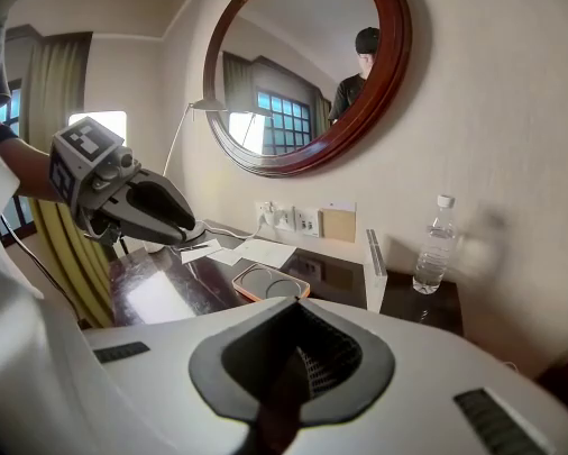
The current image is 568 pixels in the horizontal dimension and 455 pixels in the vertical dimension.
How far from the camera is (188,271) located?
51.1 centimetres

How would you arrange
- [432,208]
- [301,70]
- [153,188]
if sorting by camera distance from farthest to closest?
[301,70], [432,208], [153,188]

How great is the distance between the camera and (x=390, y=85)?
0.228 meters

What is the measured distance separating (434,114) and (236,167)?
661 millimetres

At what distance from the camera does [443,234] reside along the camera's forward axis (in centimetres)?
24.4

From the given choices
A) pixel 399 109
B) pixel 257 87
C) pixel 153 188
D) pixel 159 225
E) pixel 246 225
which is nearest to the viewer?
pixel 159 225

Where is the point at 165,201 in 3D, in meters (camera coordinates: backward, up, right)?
(-0.209, 0.032, -0.164)

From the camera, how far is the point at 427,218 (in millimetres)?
301

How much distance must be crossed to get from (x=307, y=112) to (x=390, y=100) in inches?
8.15

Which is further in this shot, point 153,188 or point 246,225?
point 246,225

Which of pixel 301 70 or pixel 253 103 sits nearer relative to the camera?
pixel 301 70

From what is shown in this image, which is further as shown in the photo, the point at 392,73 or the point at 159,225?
the point at 392,73

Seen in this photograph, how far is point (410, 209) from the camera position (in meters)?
0.320

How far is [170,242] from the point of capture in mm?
180

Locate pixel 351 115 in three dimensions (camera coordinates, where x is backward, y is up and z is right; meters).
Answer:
(-0.303, 0.245, 0.146)

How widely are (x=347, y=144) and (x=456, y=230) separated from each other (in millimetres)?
317

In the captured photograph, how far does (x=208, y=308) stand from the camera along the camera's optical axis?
1.223ft

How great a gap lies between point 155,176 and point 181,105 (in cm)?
95.3

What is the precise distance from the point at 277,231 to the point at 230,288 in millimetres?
266

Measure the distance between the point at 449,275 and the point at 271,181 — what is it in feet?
1.923

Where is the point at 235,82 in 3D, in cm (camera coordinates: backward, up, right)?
(-49.2, 53.2, -19.5)

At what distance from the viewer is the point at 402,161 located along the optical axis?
0.294m

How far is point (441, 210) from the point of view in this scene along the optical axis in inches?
9.29
